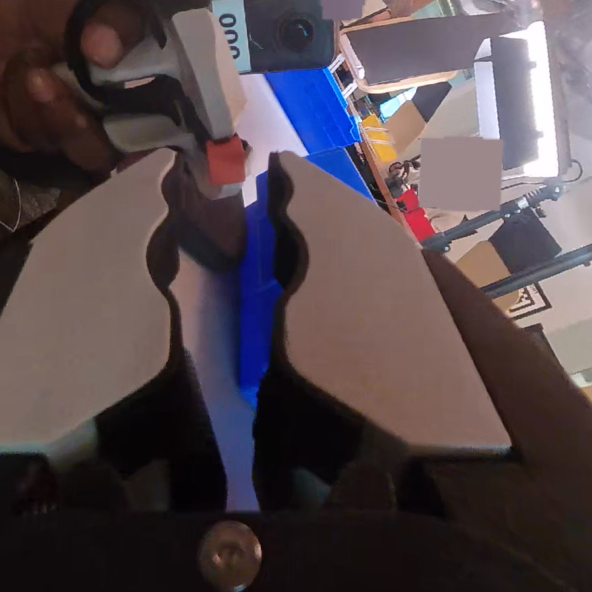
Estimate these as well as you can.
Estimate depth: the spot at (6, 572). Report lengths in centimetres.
5 cm.
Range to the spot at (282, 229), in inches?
4 in.
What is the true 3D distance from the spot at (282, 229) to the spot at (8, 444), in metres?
0.06 m.
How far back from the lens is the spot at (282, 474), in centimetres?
32 cm.
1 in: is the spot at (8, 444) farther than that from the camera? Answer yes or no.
Yes.
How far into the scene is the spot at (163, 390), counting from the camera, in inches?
3 in.
